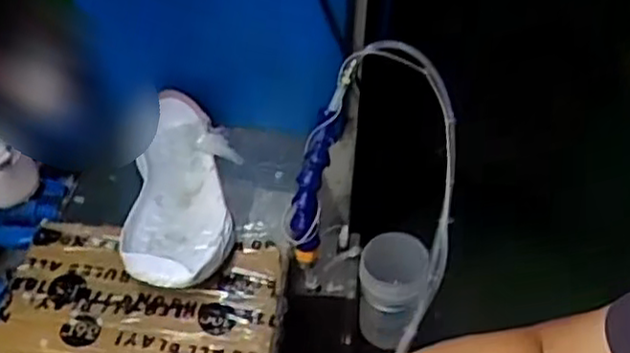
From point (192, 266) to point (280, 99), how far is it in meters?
0.369

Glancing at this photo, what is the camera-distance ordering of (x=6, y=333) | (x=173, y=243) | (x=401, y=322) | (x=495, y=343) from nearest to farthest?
(x=495, y=343)
(x=6, y=333)
(x=173, y=243)
(x=401, y=322)

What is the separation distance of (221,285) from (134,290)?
77 millimetres

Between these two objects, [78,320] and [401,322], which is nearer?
[78,320]

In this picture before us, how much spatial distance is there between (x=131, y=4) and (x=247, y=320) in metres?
0.355

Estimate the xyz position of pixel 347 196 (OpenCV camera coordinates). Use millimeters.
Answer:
(40, 25, 900)

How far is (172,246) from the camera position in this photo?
0.669 m

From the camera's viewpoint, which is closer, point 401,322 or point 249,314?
point 249,314

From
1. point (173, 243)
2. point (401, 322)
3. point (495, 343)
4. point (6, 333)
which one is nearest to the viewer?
point (495, 343)

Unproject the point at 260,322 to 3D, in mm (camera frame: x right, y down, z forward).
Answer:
(-48, 129, 635)

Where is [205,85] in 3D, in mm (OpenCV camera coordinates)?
(-137, -114, 903)

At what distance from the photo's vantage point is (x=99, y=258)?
0.675 meters

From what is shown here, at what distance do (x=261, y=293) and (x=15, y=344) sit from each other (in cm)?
21.2

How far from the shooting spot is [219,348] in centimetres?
61.2

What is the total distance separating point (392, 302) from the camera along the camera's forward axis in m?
0.747

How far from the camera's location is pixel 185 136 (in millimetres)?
754

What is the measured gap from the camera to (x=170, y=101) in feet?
2.537

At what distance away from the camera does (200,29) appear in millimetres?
753

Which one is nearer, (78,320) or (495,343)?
(495,343)

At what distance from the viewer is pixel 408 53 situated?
633 millimetres

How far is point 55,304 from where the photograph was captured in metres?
0.640

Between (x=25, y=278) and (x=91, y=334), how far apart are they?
89 millimetres

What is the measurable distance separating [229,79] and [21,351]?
1.333 feet
